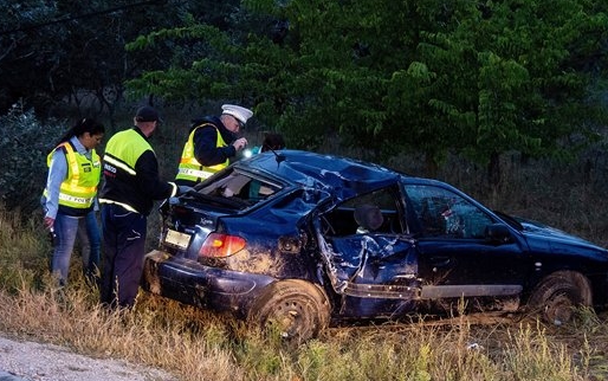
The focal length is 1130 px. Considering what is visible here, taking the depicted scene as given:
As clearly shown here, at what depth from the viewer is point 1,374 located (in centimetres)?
741

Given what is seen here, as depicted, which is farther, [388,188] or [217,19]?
[217,19]

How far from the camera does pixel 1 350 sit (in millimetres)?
7915

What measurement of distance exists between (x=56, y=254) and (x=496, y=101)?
5.95 m

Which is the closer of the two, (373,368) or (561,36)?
(373,368)

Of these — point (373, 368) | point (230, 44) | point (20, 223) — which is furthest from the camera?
point (230, 44)

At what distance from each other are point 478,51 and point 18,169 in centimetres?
591

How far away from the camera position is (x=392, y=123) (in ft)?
48.2

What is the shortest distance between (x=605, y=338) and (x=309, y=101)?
7.09 m

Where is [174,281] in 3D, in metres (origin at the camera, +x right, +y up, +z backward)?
(-1.00, -0.70, -8.74)

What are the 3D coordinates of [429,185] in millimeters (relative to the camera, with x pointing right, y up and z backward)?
(1065, 45, -9510)

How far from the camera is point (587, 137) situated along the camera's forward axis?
49.2ft

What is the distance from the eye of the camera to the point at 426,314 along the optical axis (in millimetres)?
9147

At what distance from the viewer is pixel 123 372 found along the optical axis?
749 cm

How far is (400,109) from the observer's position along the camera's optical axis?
14.0m

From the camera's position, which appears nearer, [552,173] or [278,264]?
[278,264]

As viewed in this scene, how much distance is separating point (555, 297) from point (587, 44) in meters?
5.54

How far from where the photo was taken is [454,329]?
29.7 ft

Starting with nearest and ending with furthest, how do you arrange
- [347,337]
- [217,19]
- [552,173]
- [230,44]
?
[347,337], [230,44], [552,173], [217,19]

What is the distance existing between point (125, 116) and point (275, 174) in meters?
22.7

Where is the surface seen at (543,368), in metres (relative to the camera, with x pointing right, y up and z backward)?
(1.58, -1.17, -7.40)

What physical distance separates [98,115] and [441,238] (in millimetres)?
20677

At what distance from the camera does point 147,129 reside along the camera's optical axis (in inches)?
367
